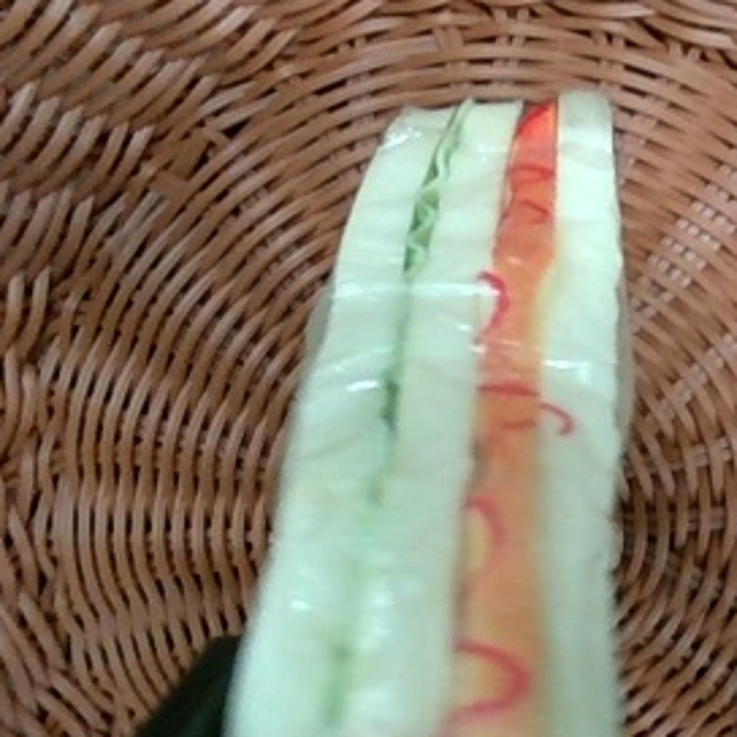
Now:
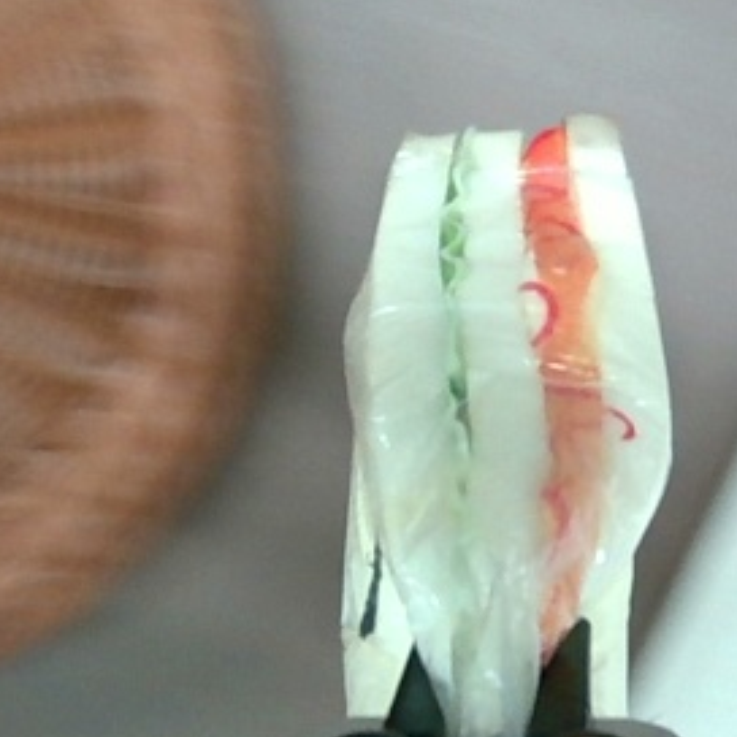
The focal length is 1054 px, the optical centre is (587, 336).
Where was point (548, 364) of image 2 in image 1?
moved
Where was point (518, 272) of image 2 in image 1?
moved
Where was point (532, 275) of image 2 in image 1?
moved
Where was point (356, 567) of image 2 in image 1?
moved
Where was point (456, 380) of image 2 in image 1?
moved
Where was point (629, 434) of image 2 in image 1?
moved
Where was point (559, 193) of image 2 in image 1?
moved
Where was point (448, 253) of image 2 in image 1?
moved
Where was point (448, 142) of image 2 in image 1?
moved
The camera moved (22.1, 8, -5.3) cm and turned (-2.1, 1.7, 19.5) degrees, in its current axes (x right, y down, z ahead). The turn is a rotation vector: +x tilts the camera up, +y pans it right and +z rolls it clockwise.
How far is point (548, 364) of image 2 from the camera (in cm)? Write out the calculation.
Same point in image 1: it moved, so can't triangulate
Depth by eye ~ 15.0 cm
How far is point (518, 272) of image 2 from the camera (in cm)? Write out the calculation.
Same point in image 1: it moved, so can't triangulate
Depth by eye ~ 15.8 cm
